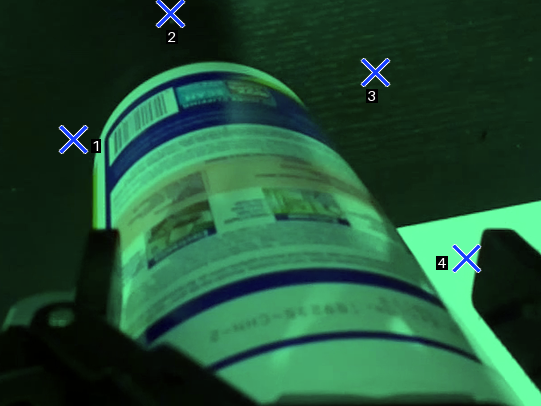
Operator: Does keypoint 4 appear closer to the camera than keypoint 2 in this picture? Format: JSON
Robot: {"value": false}
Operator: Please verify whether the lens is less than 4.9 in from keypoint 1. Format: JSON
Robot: {"value": false}
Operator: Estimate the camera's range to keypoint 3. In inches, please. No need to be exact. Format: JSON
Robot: {"value_in": 12}
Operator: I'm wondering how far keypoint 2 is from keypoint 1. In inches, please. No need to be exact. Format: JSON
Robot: {"value_in": 3}
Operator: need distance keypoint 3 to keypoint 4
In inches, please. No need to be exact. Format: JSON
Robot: {"value_in": 5}
